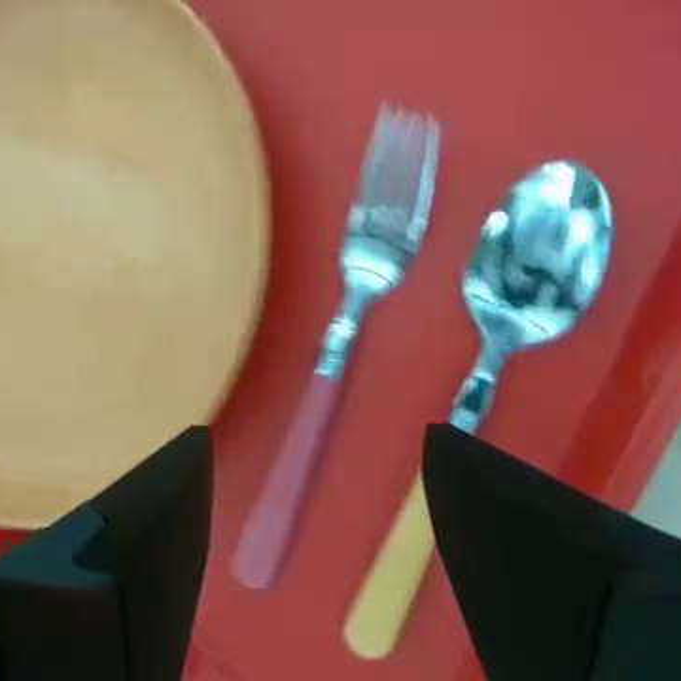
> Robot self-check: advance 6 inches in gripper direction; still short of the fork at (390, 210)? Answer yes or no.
No
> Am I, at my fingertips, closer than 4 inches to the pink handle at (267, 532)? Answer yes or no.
No
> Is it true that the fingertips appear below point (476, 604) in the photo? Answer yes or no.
No
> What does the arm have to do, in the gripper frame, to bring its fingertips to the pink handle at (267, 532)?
Left by 0.2 inches, down by 4.0 inches, forward by 4.3 inches
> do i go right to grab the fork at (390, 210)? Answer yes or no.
Yes
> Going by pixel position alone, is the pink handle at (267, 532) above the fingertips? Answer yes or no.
No
